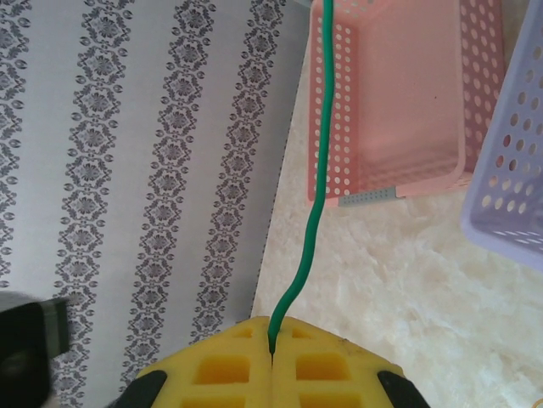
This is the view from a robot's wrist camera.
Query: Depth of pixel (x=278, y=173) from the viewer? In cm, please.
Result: I'd say 73.7 cm.
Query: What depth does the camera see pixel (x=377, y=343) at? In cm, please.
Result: Pixel (x=377, y=343) sits about 40.2 cm away.
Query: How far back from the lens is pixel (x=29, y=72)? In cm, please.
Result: Close to 50.7 cm.
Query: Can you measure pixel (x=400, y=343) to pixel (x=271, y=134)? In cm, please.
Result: Straight line: 47.7 cm.
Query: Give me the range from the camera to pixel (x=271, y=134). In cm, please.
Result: Pixel (x=271, y=134) sits about 70.8 cm away.
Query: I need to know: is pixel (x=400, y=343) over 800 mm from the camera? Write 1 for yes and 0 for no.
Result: 0
